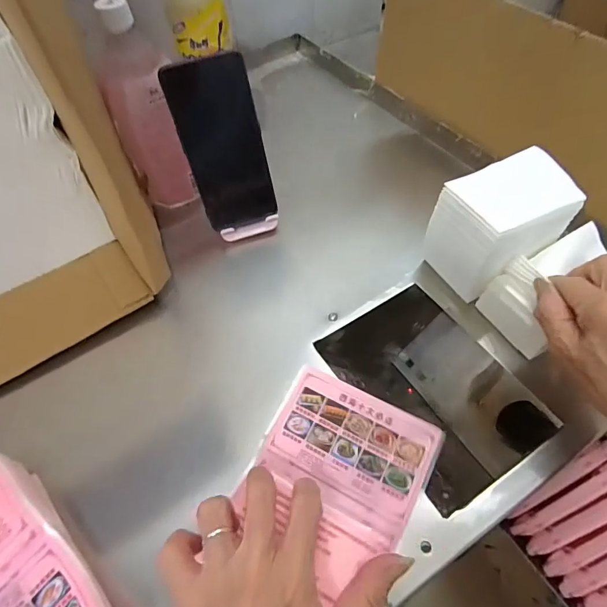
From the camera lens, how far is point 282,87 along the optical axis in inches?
25.33

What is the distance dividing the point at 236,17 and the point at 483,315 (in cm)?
59.8

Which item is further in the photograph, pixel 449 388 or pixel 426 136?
pixel 426 136

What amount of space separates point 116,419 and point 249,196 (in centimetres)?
48.0

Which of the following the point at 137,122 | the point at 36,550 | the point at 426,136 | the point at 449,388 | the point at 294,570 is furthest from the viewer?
the point at 426,136

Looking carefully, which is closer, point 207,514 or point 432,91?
point 207,514

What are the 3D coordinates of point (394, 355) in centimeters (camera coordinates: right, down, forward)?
(12.0, 6.8, 53.2)

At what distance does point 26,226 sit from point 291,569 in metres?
0.89

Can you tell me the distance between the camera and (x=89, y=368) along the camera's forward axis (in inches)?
25.39

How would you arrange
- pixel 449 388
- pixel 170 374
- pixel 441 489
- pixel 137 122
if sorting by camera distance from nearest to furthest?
pixel 441 489 → pixel 137 122 → pixel 449 388 → pixel 170 374

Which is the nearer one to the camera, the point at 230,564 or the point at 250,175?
the point at 230,564

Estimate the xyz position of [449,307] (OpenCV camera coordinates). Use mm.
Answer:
(142, 4, 394)

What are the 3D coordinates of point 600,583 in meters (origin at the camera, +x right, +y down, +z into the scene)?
(0.238, 0.225, 0.324)

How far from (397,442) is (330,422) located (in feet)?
0.17

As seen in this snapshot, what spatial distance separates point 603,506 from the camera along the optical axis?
1.093 ft

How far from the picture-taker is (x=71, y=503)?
63.2 cm

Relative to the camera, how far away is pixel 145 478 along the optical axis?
2.379 feet

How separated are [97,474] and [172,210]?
0.47m

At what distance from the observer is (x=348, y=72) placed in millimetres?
627

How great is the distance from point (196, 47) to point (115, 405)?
1.821 feet

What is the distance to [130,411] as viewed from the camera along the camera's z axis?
71.1 centimetres

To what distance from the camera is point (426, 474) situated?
0.30 metres

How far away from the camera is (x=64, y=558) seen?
0.869 ft
